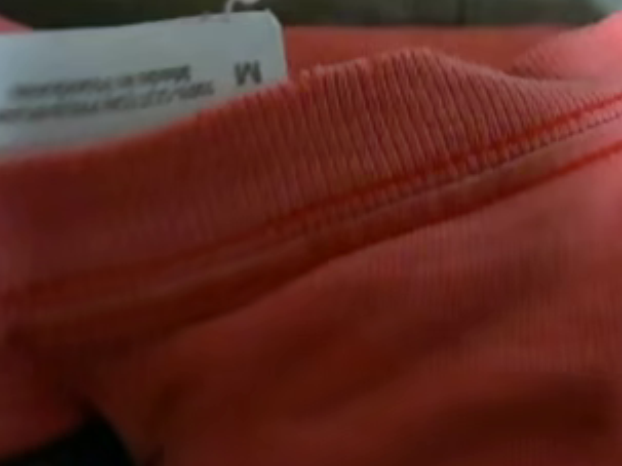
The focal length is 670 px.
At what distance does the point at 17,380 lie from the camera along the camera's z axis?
8.5 centimetres

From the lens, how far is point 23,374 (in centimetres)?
8.5

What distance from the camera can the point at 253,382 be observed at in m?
0.084

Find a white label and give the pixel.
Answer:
[122,89]

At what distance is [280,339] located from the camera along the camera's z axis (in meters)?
0.084

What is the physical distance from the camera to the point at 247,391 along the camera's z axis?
84 millimetres
